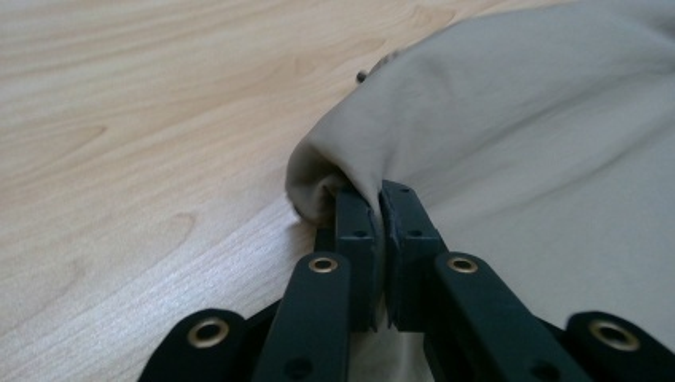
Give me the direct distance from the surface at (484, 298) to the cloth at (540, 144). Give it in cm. 13.4 cm
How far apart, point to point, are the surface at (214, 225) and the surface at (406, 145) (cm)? 8.5 cm
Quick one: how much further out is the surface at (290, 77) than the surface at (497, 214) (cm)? 5.1 cm
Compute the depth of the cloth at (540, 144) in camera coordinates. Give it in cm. 16.7 cm
